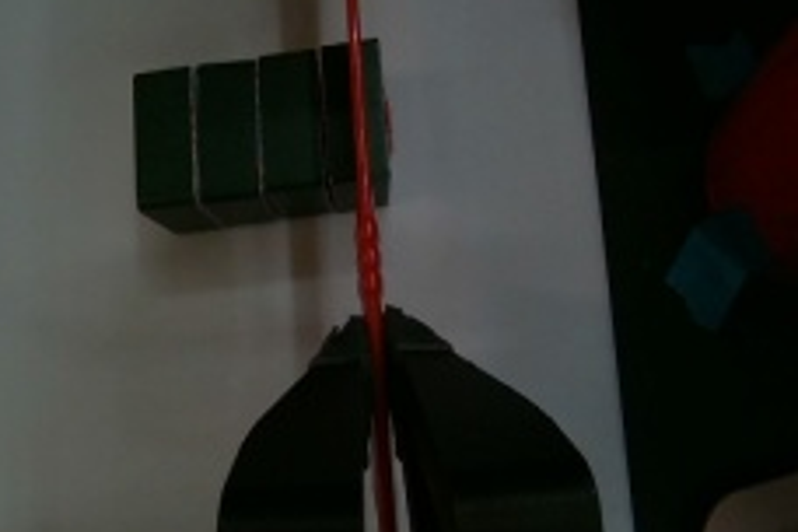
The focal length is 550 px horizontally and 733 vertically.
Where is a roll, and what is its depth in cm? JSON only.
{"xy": [246, 131], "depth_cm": 15.9}
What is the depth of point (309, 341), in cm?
18.7
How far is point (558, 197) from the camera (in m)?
0.188
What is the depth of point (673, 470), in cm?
17.9
